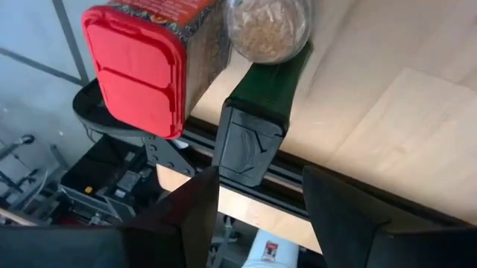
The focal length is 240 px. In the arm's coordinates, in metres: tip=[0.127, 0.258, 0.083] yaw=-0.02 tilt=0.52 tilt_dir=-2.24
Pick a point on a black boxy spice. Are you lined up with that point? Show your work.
Black boxy spice: at (257, 123)
Where the gripper would land: (266, 167)
Offset right in the image ≈ -0.006 m
Offset up in the image ≈ 0.025 m
Image right, in the arm's axes = (cos(yaw), sin(yaw)) = (cos(-0.02), sin(-0.02)) = (1.000, -0.020)
Image up, in the arm's axes = (-sin(yaw), cos(yaw)) = (0.020, 1.000)
Move = offset right × image right + offset up × image up = -0.006 × (1.000, -0.020) + 0.025 × (0.020, 1.000) = (-0.005, 0.025) m
New position = tip + move = (0.127, 0.258) + (-0.005, 0.025) = (0.122, 0.283) m
Length of the move = √((-0.005)² + 0.025²) = 0.025 m
Lined up (within 0.02 m)? 0.025 ≥ 0.02, so no
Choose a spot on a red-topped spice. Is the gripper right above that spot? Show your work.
Red-topped spice: at (142, 68)
Where the gripper would land: (266, 167)
Offset right in the image ≈ -0.057 m
Offset up in the image ≈ 0.041 m
Image right, in the arm's axes = (cos(yaw), sin(yaw)) = (cos(-0.02), sin(-0.02)) = (1.000, -0.020)
Image up, in the arm's axes = (-sin(yaw), cos(yaw)) = (0.020, 1.000)
Move = offset right × image right + offset up × image up = -0.057 × (1.000, -0.020) + 0.041 × (0.020, 1.000) = (-0.056, 0.042) m
New position = tip + move = (0.127, 0.258) + (-0.056, 0.042) = (0.071, 0.300) m
Length of the move = √((-0.056)² + 0.042²) = 0.070 m
Lined up (within 0.02 m)? 0.070 ≥ 0.02, so no
